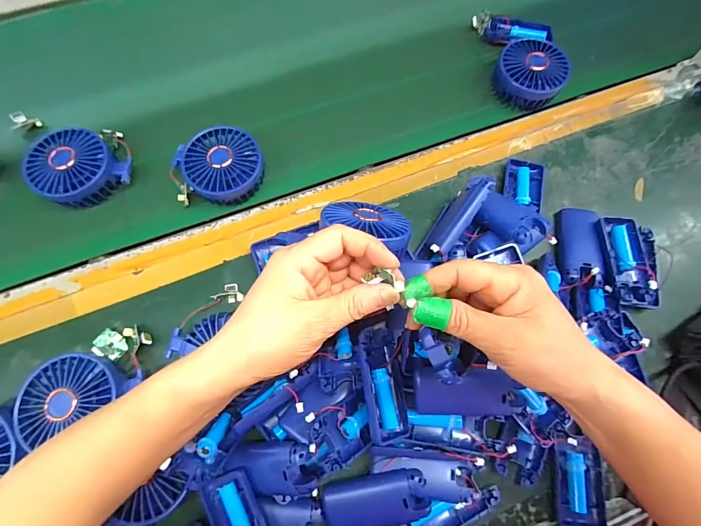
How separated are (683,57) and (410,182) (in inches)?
16.56

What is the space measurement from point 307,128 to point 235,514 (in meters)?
0.424

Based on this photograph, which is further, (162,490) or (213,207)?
(213,207)

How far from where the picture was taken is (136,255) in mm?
414

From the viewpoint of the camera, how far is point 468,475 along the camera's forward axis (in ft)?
1.157

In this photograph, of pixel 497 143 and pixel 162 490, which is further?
pixel 497 143

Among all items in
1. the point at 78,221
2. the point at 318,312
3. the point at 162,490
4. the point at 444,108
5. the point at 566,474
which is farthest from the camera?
the point at 444,108

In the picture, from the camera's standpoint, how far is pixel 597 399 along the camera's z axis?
8.90 inches

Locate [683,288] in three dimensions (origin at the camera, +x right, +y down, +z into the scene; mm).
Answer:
(370, 28, 415)

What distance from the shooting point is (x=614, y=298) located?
0.389m

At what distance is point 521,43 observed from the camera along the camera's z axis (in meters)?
0.469

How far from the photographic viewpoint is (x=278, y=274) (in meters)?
0.231

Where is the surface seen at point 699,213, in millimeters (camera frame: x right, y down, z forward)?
(419, -59, 449)

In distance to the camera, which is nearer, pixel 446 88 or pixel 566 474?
pixel 566 474

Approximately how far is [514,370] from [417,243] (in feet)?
0.715

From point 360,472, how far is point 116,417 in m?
0.219

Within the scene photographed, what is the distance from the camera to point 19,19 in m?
0.486

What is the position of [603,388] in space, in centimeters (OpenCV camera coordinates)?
(15.3, 7.6, 22.6)

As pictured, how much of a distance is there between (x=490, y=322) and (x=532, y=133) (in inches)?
13.26

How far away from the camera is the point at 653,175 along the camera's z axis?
45.3 cm

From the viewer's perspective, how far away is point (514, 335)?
22.5cm

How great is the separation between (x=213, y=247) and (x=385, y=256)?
0.242 metres

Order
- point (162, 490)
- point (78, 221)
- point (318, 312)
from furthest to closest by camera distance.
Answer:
point (78, 221) → point (162, 490) → point (318, 312)
